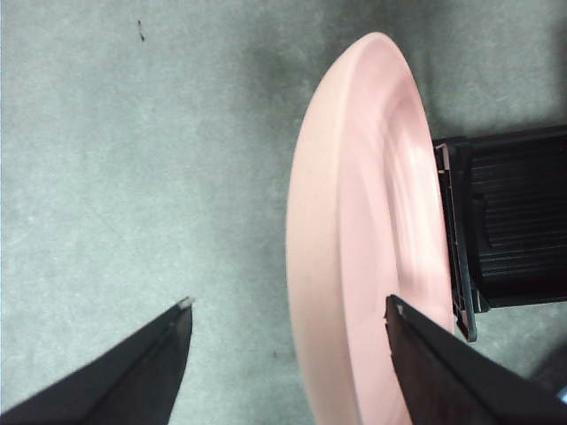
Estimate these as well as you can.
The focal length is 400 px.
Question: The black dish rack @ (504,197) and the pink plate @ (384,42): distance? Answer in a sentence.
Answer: The black dish rack @ (504,197) and the pink plate @ (384,42) are 15.0 cm apart.

